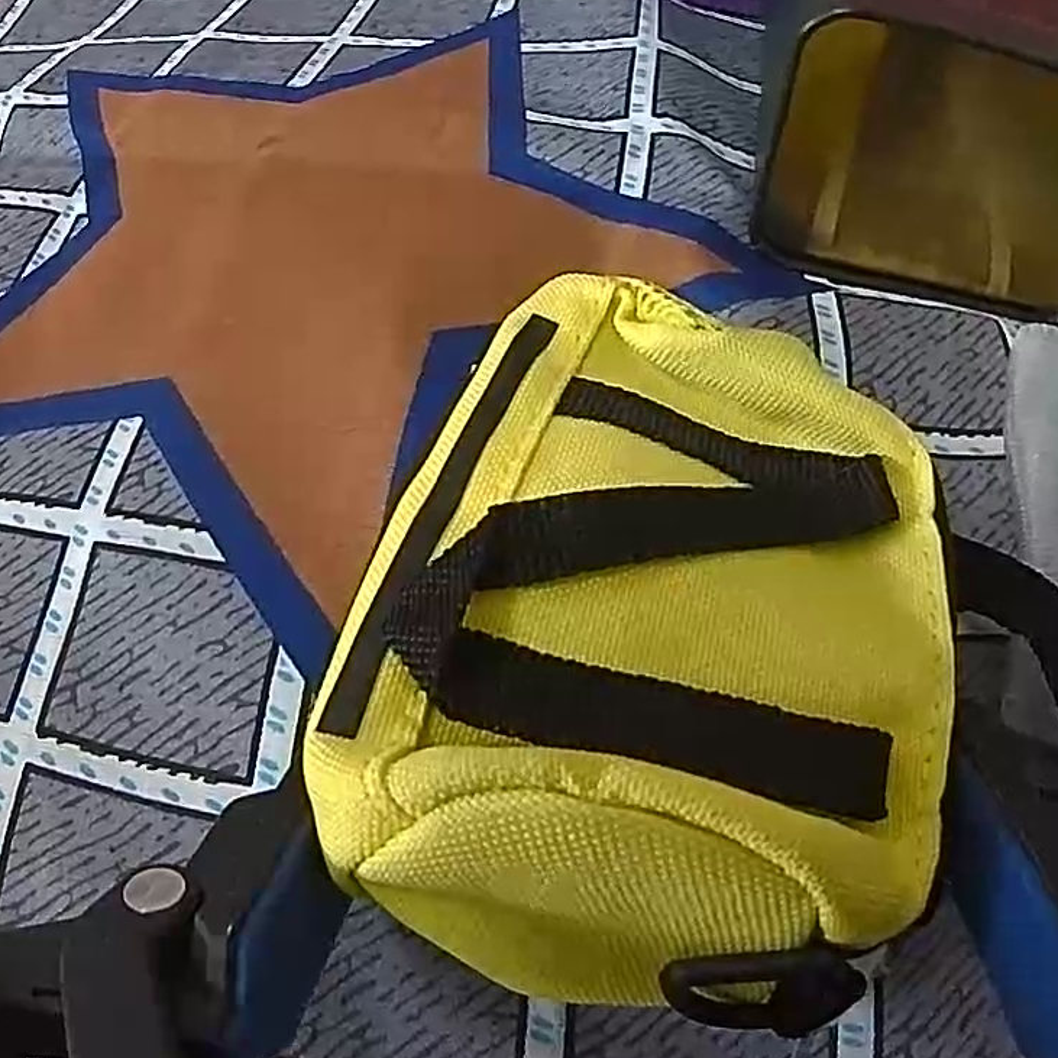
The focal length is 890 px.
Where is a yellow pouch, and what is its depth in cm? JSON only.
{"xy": [633, 720], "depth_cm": 9.2}
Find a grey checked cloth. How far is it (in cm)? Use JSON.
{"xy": [109, 693], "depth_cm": 11.5}
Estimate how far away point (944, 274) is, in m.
0.183
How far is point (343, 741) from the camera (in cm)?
8.5
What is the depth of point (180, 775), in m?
0.111
